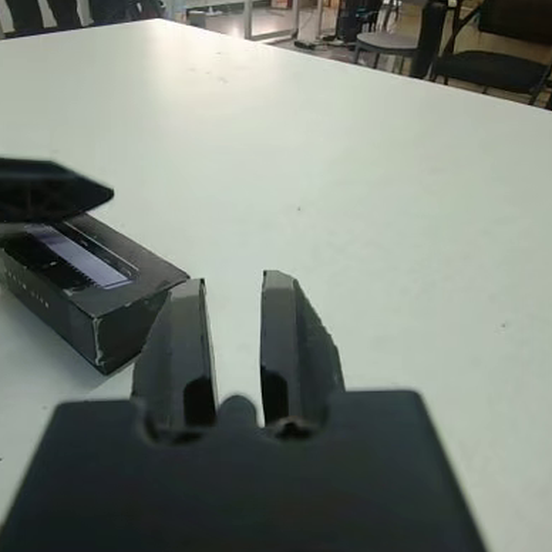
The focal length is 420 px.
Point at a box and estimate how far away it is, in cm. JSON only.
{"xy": [94, 285], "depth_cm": 19.5}
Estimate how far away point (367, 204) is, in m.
0.32
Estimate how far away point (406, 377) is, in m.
0.20
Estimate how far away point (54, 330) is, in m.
0.22
